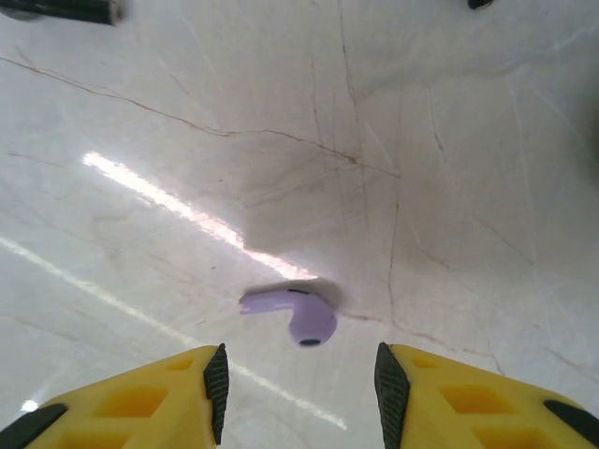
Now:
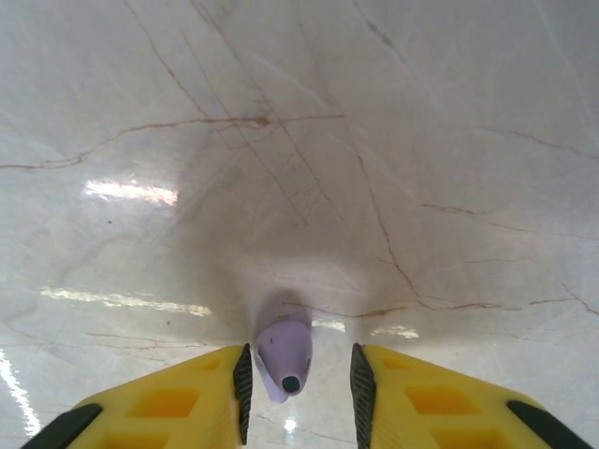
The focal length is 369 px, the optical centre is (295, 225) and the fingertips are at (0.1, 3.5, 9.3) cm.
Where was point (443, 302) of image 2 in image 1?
[407, 326]
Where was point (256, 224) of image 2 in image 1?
[315, 221]
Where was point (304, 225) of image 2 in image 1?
[344, 234]
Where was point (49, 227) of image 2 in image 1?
[177, 167]
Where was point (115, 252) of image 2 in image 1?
[209, 202]
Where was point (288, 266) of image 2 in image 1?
[320, 258]
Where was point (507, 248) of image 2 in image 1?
[462, 301]
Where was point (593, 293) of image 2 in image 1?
[505, 356]
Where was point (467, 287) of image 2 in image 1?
[427, 321]
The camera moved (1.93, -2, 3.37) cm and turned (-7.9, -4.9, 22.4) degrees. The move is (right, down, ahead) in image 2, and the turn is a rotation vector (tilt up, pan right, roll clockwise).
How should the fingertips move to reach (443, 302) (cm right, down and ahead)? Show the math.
In image 1: (407, 326)
Lens distortion: small
Corrected for the turn = (407, 326) rotated by (7.9, 4.9, -22.4) degrees = (460, 220)
Parallax in y = 220 − 302 = -82 px
Pixels from centre = 220 − 225 = -5 px
Depth = (focal length × move down − pixels from centre × move ahead) ÷ parallax = (369 × (-2) − (-5) × 3.37) ÷ (-82) = (-738 − (-16.85)) ÷ (-82) = -721.15 ÷ (-82) = 8.8 cm
Right of the camera = (x − centre x) × depth ÷ focal length = (443 − 295) × 8.8 ÷ 369 = 3.5 cm
Down from the camera = (y − centre y) × depth ÷ focal length = (302 − 225) × 8.8 ÷ 369 = 1.8 cm
From the fingertips = (right, down, depth) − fingertips = (3.5, 1.8, 8.8) − (0.1, 3.5, 9.3) = (3.4, -1.7, -0.5) cm
Would closing now pinch that exact spot? maybe
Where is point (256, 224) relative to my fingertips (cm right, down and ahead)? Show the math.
In image 1: (315, 221)
Lens distortion: small
Corrected for the turn = (315, 221) rotated by (7.9, 4.9, -22.4) degrees = (333, 157)
Parallax in x = 333 − 256 = 77 px
Pixels from centre = 333 − 295 = 38 px
Depth = (focal length × move right − pixels from centre × move ahead) ÷ parallax = (369 × 1.93 − 38 × 3.37) ÷ 77 = (712.17 − 128.06) ÷ 77 = 584.11 ÷ 77 = 7.6 cm
Right of the camera = (x − centre x) × depth ÷ focal length = (256 − 295) × 7.6 ÷ 369 = -0.8 cm
Down from the camera = (y − centre y) × depth ÷ focal length = (224 − 225) × 7.6 ÷ 369 = 0.0 cm
From the fingertips = (right, down, depth) − fingertips = (-0.8, 0.0, 7.6) − (0.1, 3.5, 9.3) = (-0.9, -3.5, -1.7) cm
Would closing now pinch that exact spot? no
